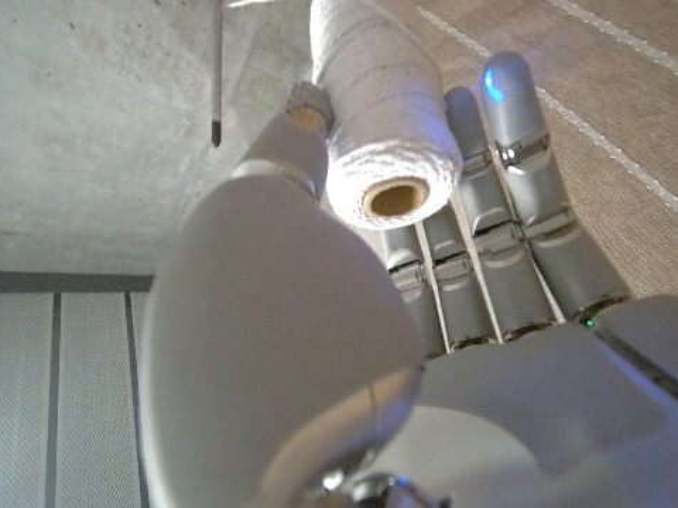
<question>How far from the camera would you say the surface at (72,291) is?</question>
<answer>around 116.3 cm</answer>
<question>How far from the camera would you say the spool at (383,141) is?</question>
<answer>around 10.1 cm</answer>
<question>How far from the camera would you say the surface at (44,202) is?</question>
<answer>around 102.0 cm</answer>
